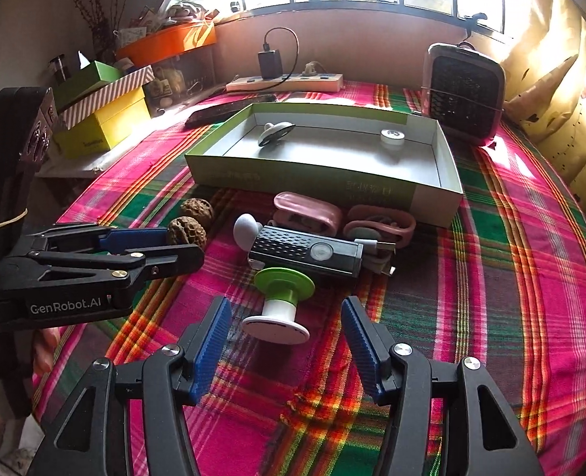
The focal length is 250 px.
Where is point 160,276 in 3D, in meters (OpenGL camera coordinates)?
(-0.073, -0.021, -0.122)

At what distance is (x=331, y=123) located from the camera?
0.284 meters

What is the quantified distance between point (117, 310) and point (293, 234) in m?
0.106

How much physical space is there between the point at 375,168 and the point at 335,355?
177mm

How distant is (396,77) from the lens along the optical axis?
47.8cm

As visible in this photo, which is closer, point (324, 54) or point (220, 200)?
point (220, 200)

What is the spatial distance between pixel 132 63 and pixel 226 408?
75.2 centimetres

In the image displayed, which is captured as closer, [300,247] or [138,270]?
[138,270]

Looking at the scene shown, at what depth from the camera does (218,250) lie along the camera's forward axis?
177mm

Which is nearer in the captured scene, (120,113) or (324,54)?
(120,113)

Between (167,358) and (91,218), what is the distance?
27.1 cm

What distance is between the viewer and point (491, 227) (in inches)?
6.50

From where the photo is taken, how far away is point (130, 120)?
412 millimetres

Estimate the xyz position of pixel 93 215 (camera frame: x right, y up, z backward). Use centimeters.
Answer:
(-24.8, 2.8, -23.5)

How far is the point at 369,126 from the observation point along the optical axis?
0.883 feet

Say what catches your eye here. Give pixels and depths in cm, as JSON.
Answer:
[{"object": "green-topped white spool", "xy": [280, 305], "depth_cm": 11.8}, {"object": "small heater", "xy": [465, 88], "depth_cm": 21.2}, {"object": "power strip", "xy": [285, 83], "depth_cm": 43.8}, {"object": "shallow box", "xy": [426, 200], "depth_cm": 16.1}, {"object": "white gadget", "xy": [274, 131], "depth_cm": 24.2}, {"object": "dark phone", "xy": [229, 109], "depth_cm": 36.7}]

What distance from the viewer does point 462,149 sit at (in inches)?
9.97

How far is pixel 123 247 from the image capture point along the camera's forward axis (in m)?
0.151
